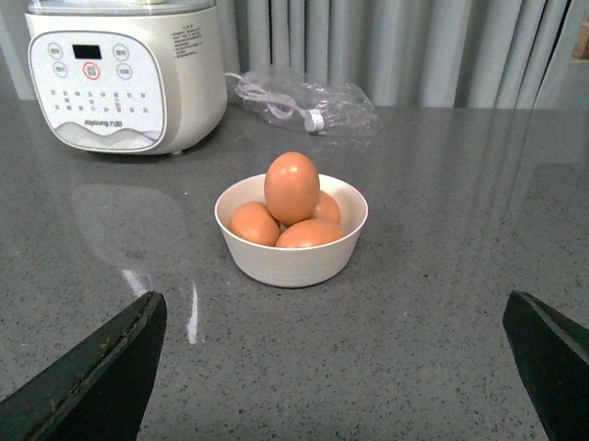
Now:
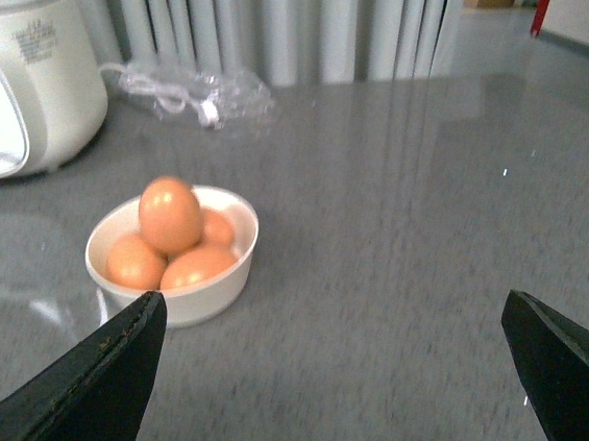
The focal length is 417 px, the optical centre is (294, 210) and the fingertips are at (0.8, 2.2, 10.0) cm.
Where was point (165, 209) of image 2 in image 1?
[290, 178]
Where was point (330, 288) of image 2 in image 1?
[429, 277]
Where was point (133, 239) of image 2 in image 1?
[255, 205]
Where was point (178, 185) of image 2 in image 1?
[304, 159]
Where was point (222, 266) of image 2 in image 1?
[331, 238]
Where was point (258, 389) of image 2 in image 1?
[358, 349]
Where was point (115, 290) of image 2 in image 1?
[239, 241]
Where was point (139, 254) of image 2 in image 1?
[259, 218]
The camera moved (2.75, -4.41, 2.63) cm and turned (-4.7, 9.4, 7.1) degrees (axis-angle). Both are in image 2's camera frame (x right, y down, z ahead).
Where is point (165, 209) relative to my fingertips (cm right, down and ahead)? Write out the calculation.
In image 1: (290, 178)
Lens distortion: small
Without the rotation = (290, 178) rotated by (4.7, -9.4, -7.1) degrees = (214, 148)
Disparity in y = 148 − 209 = -61 px
Pixels from centre = 148 − 210 = -62 px
Depth = (focal length × move down − pixels from centre × move ahead) / disparity = (417 × (-4.41) − (-62) × 2.63) / (-61) = (-1838.97 − (-163.06)) / (-61) = -1675.91 / (-61) = 27.5 cm
Right of the camera = (x − centre x) × depth / focal length = (165 − 294) × 27.5 / 417 = -8.5 cm
Down from the camera = (y − centre y) × depth / focal length = (209 − 210) × 27.5 / 417 = -0.1 cm
Offset = (right, down, depth) − fingertips = (-8.5, -0.1, 27.5) − (0.8, 2.2, 10.0) = (-9.3, -2.3, 17.5) cm
Would closing now pinch that exact spot? no
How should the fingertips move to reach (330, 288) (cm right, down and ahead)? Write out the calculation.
In image 1: (429, 277)
Lens distortion: small
Without the rotation = (429, 277) rotated by (4.7, -9.4, -7.1) degrees = (361, 228)
Disparity in y = 228 − 288 = -60 px
Pixels from centre = 228 − 210 = 18 px
Depth = (focal length × move down − pixels from centre × move ahead) / disparity = (417 × (-4.41) − 18 × 2.63) / (-60) = (-1838.97 − 47.34) / (-60) = -1886.31 / (-60) = 31.4 cm
Right of the camera = (x − centre x) × depth / focal length = (330 − 294) × 31.4 / 417 = 2.7 cm
Down from the camera = (y − centre y) × depth / focal length = (288 − 210) × 31.4 / 417 = 5.9 cm
Offset = (right, down, depth) − fingertips = (2.7, 5.9, 31.4) − (0.8, 2.2, 10.0) = (1.9, 3.7, 21.4) cm
Would closing now pinch that exact spot? no
